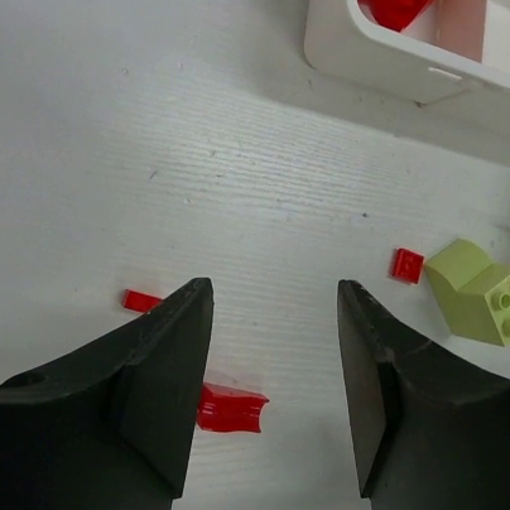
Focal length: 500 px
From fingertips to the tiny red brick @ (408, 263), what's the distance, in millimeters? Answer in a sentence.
From the fingertips, the distance to the tiny red brick @ (408, 263) comes to 138mm.
